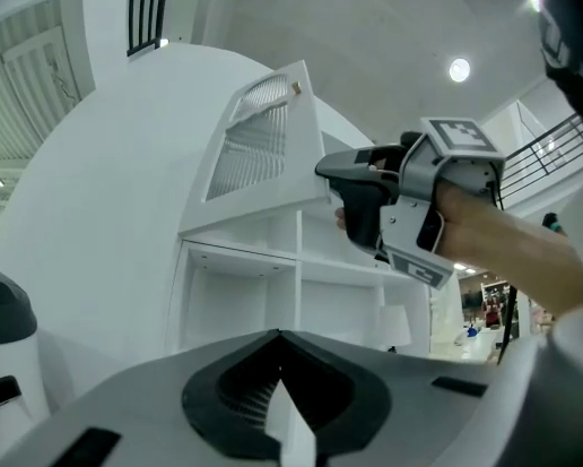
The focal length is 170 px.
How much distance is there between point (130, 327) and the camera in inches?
14.44

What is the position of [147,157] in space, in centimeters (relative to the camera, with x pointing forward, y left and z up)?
(59.5, 64.7, 35.9)

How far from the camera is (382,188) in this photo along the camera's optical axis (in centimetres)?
16.6

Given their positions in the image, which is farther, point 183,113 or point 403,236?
point 183,113

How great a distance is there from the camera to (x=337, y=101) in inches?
150.14

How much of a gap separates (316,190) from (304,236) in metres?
0.552

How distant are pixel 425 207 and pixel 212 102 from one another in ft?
4.293

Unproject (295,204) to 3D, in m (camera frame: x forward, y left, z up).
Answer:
(0.224, -0.005, 0.039)

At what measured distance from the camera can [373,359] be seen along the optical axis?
61mm

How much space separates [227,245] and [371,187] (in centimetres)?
29.6

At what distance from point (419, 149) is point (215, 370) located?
0.199 m

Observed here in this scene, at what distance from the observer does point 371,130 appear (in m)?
4.377

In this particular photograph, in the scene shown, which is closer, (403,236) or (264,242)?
(403,236)

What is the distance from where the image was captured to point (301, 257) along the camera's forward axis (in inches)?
17.06

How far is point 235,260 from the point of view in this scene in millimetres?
396

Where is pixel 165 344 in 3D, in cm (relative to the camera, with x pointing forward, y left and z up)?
(23.6, 23.7, -21.0)

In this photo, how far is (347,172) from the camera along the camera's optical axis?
0.182 m

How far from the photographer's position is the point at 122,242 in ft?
1.467

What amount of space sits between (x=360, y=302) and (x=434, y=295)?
2.878ft

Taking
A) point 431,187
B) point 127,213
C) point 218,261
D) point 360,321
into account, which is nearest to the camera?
point 431,187

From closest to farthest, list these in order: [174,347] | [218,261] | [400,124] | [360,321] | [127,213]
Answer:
[174,347], [218,261], [127,213], [360,321], [400,124]

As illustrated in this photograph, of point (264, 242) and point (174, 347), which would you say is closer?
point (174, 347)

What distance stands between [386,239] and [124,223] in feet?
2.545
